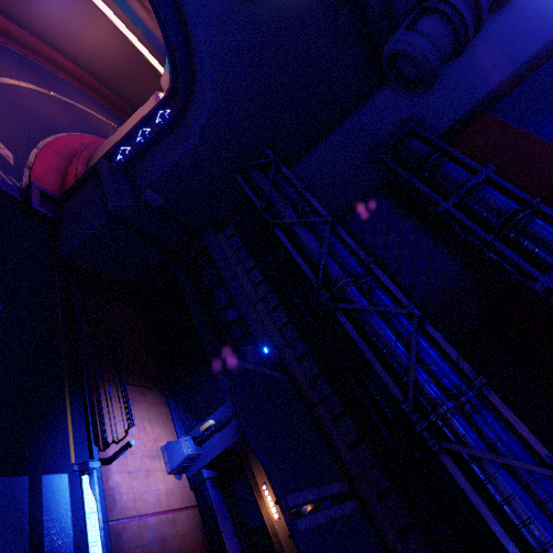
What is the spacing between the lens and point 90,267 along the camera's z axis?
17.9 metres

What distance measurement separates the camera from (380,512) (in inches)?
396

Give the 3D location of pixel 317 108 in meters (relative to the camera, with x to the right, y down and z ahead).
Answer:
(2.14, -8.51, 17.57)

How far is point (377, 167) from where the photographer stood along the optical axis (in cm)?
1858

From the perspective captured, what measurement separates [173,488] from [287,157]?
51.6ft

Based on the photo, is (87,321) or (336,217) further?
(336,217)

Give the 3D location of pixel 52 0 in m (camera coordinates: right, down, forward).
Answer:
(-20.64, -25.75, 34.51)

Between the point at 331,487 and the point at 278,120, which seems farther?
the point at 278,120

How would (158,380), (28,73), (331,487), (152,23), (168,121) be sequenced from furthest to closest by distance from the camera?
(152,23) → (28,73) → (168,121) → (158,380) → (331,487)

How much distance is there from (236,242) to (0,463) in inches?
458

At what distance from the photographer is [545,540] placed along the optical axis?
709 centimetres

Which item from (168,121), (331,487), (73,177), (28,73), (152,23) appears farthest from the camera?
(152,23)

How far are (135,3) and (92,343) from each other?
3828 cm

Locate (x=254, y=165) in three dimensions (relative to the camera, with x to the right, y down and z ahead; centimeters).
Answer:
(-100, -556, 1767)

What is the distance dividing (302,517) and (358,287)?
7.45 m

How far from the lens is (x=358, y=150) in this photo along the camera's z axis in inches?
724

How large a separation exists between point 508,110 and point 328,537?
20.9 meters

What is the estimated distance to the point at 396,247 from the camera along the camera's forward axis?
1684 centimetres

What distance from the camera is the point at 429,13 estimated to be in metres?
13.5

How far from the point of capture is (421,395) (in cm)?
950

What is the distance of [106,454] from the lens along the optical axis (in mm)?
11966

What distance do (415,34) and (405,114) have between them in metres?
4.96
